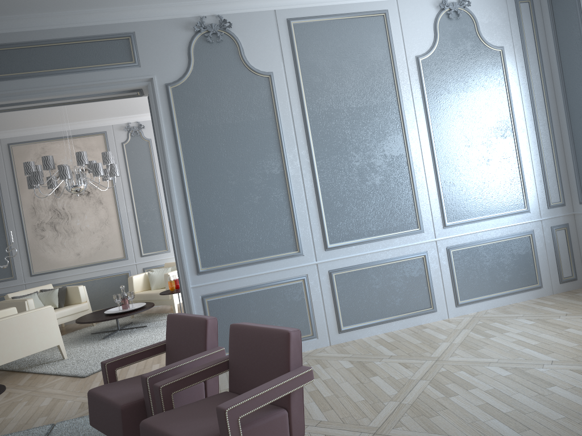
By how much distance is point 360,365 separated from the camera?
3387 millimetres

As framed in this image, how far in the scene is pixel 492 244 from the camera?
14.0 ft

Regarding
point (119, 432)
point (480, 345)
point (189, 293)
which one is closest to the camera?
point (119, 432)

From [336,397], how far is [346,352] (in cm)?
81

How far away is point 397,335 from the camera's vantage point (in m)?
3.94

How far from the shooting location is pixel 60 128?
6.99 meters

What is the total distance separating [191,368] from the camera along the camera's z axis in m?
2.51

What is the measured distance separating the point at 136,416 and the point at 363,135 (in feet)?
8.67

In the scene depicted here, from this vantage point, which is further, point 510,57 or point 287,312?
point 510,57

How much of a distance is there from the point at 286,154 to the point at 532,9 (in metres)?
2.54

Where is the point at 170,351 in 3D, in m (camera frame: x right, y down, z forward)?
(-0.70, 0.82, 2.91)

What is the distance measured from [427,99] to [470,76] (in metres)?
0.45

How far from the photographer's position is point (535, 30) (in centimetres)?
437

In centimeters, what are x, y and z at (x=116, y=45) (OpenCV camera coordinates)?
(-127, -119, 368)

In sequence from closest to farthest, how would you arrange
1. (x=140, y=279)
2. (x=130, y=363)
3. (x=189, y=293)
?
(x=130, y=363)
(x=189, y=293)
(x=140, y=279)

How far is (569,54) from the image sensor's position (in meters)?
4.18

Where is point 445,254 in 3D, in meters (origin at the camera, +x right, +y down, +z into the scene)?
(1.28, 0.37, 4.17)

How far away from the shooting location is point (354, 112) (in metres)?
4.04

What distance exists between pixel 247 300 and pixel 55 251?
4.27m

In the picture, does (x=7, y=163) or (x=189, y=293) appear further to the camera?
(x=7, y=163)

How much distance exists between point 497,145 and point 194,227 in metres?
2.62

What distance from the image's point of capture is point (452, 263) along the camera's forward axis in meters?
4.16

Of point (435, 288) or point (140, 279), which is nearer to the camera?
point (435, 288)
